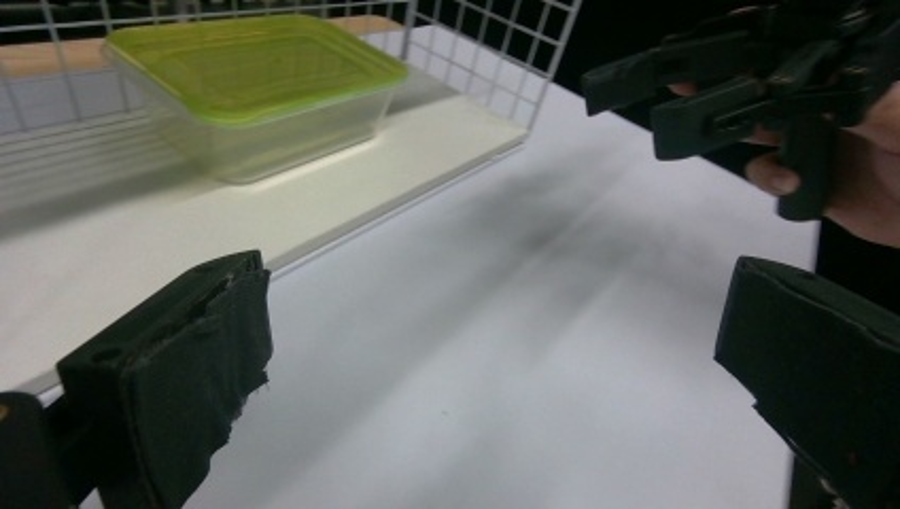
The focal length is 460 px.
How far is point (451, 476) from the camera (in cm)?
18.3
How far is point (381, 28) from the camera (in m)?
0.536
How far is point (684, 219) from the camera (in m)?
0.391
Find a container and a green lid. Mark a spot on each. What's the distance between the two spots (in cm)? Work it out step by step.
Container: at (270, 88), depth ≈ 25.4 cm
Green lid: at (251, 68), depth ≈ 27.3 cm
Offset in the image plane ≈ 2.7 cm
Depth offset = 27.3 - 25.4 = 1.9 cm
Total distance = √(offset in the image plane² + depth offset²) = √(2.7² + 1.9²) = 3.3 cm
